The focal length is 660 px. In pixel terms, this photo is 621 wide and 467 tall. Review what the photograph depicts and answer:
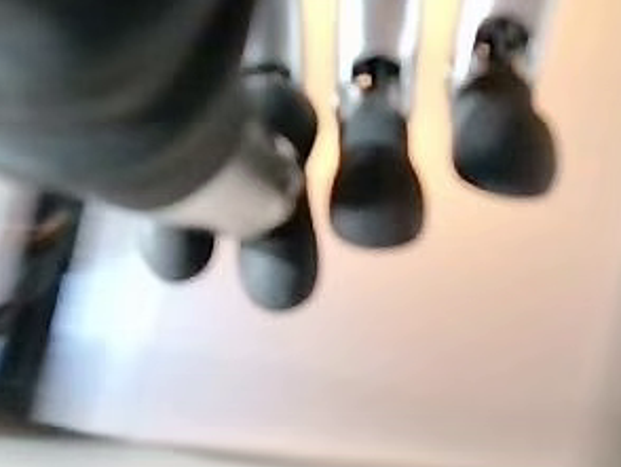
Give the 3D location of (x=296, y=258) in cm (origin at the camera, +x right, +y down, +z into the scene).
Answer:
(-0.3, 0.5, 12.7)

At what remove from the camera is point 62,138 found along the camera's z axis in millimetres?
61

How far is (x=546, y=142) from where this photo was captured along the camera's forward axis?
0.131 meters

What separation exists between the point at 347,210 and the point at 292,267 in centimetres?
1.8

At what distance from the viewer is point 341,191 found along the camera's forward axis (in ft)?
0.453

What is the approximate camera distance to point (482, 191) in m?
0.132

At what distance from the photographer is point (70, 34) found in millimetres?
49

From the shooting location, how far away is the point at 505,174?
0.424 ft

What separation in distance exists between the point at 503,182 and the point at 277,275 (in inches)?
1.84

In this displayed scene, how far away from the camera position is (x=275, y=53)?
0.141 metres

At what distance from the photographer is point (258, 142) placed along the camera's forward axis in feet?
0.325

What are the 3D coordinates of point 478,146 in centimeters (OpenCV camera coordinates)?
(3.2, -1.6, 13.0)

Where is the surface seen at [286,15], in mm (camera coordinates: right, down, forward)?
(-5, -45, 139)

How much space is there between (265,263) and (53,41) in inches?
3.14

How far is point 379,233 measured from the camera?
5.38 inches
